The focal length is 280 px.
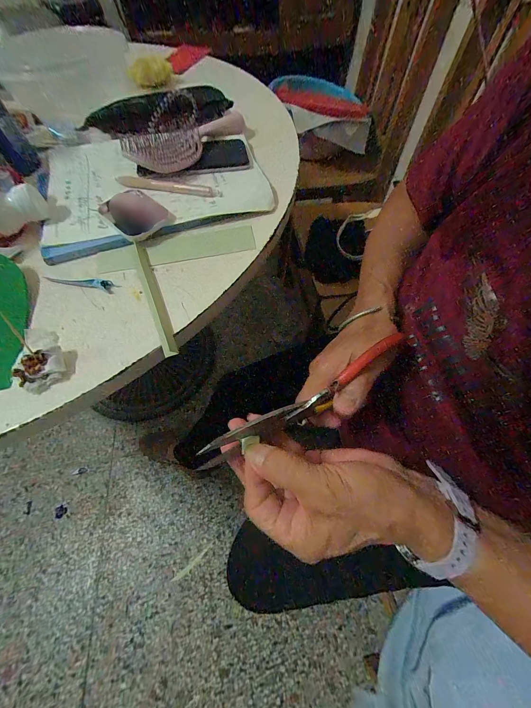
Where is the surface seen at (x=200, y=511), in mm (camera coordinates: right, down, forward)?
(-194, 473, 825)

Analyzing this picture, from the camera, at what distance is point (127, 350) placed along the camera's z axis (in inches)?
10.83

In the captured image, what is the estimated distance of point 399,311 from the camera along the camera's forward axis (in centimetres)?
28.2

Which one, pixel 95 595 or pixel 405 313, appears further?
pixel 95 595

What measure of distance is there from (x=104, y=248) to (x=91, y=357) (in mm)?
146

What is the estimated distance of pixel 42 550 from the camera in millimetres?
773

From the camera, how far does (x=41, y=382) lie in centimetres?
25.0

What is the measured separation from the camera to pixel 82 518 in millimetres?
808

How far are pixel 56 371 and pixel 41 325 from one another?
0.070m

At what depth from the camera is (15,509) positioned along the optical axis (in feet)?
2.670

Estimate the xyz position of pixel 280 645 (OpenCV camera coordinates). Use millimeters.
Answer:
(38, 721, 679)

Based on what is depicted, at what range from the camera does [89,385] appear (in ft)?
0.835

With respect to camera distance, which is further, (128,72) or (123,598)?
(123,598)

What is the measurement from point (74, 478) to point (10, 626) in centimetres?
34.1

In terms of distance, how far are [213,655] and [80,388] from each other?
0.813 meters

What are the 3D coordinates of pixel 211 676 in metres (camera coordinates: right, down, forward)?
(-0.126, 0.759, 0.646)

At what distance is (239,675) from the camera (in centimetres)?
64.8

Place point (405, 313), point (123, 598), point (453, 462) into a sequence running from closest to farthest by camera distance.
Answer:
point (453, 462) → point (405, 313) → point (123, 598)

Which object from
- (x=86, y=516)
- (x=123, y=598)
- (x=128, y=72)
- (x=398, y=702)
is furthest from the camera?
(x=86, y=516)

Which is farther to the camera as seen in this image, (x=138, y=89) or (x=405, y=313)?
(x=138, y=89)

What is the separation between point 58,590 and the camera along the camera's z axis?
2.384 ft

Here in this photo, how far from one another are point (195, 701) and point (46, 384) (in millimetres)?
852

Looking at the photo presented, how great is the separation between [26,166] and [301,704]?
1.178 meters
